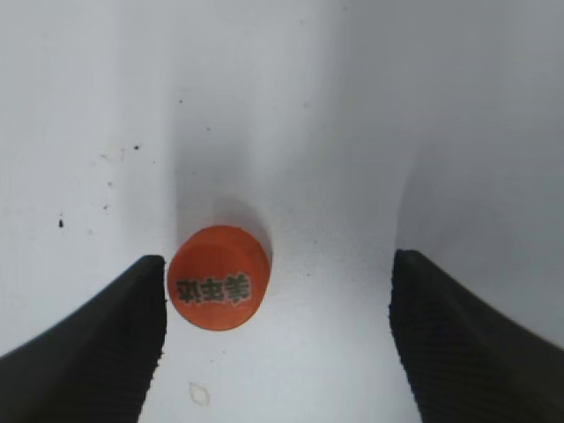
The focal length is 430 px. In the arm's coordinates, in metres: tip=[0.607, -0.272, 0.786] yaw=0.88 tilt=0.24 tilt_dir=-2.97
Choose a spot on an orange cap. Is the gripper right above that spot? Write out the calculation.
Orange cap: pixel (220, 270)
Going straight down, the gripper lands at: (285, 270)
Error right in the image ≈ -0.017 m
Error up in the image ≈ 0.004 m
Image right, in the arm's axes = (cos(yaw), sin(yaw)) = (cos(0.88), sin(0.88)) = (0.637, 0.771)
Image up, in the arm's axes = (-sin(yaw), cos(yaw)) = (-0.771, 0.637)
Move = error right · image right + error up · image up = -0.017 · (0.637, 0.771) + 0.004 · (-0.771, 0.637) = (-0.014, -0.011) m
Target = tip + move = (0.607, -0.272) + (-0.014, -0.011) = (0.593, -0.283) m
Distance to move = √((-0.014)² + (-0.011)²) = 0.018 m
Lined up (within 0.02 m)? 0.018 < 0.02, so yes
